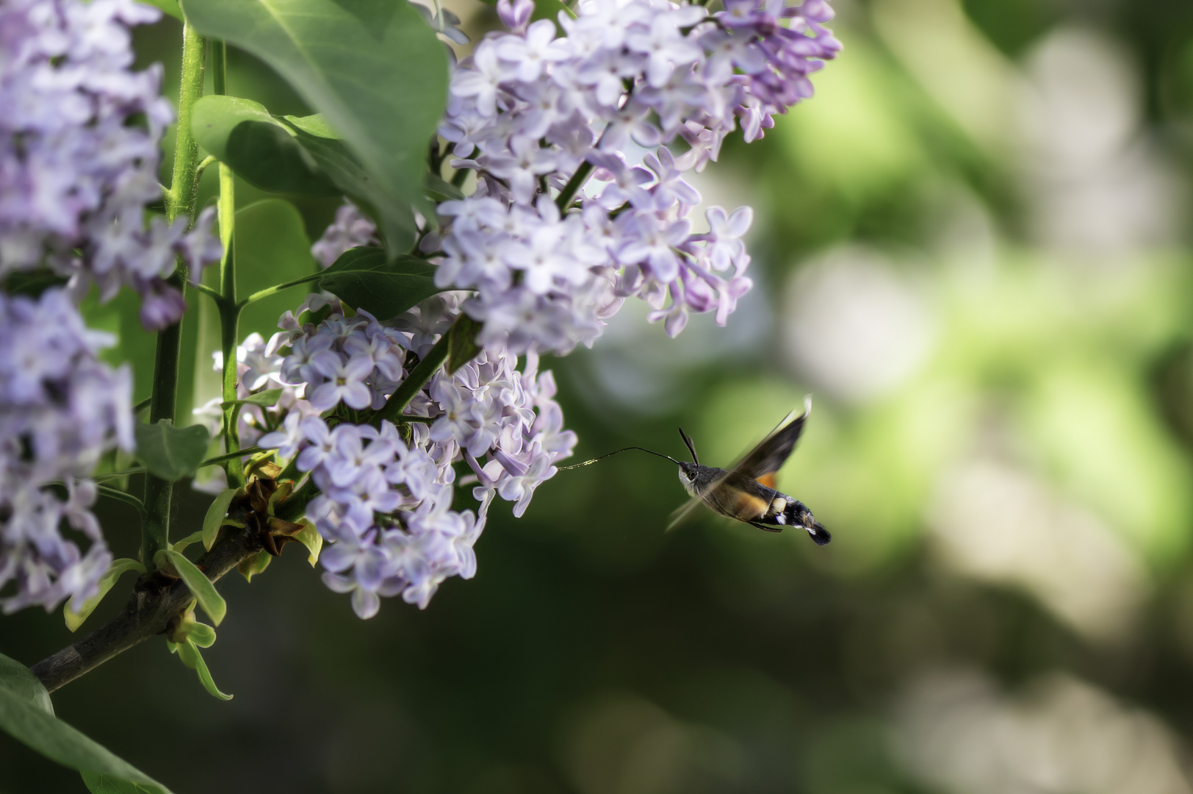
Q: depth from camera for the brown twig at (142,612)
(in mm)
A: 270 mm
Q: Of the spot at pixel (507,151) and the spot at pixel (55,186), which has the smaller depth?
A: the spot at pixel (55,186)
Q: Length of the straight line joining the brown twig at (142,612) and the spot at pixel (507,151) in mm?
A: 119 mm
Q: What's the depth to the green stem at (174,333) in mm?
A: 262 mm
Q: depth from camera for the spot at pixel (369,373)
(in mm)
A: 261 mm
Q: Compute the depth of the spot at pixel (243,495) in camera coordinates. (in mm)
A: 279 mm
